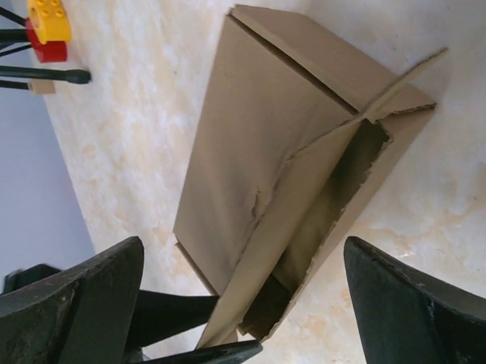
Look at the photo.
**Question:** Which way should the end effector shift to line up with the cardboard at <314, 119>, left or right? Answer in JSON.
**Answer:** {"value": "right"}

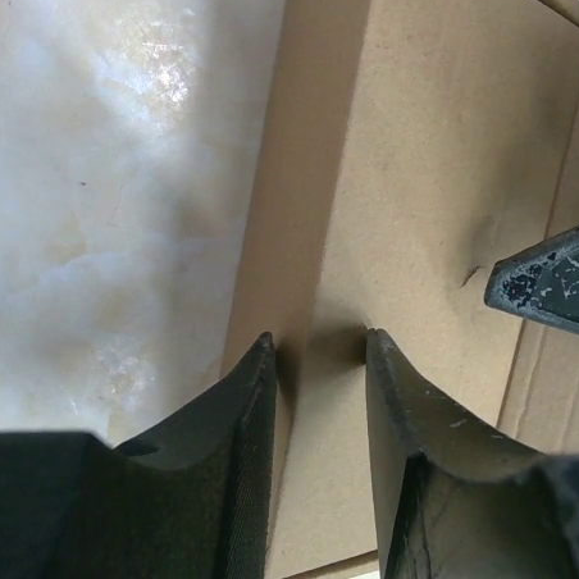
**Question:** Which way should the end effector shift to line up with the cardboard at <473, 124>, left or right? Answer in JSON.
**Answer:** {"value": "right"}

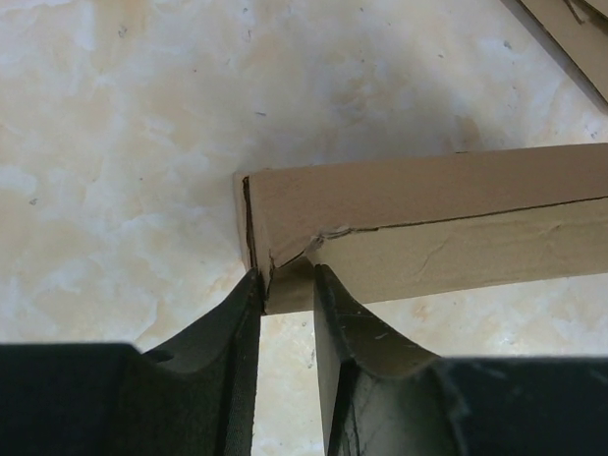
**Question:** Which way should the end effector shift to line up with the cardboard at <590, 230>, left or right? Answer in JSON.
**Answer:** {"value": "right"}

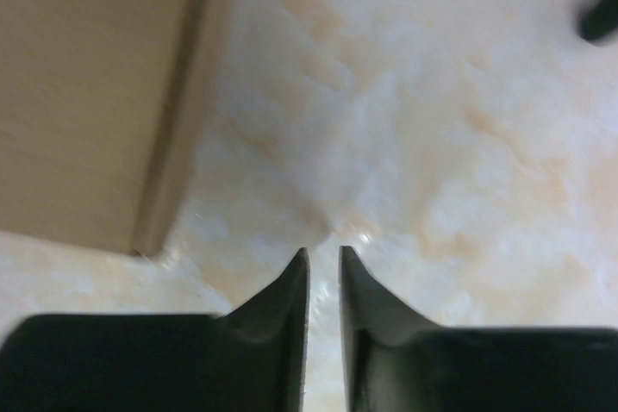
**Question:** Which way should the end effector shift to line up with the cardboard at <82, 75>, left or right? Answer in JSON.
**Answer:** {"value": "left"}

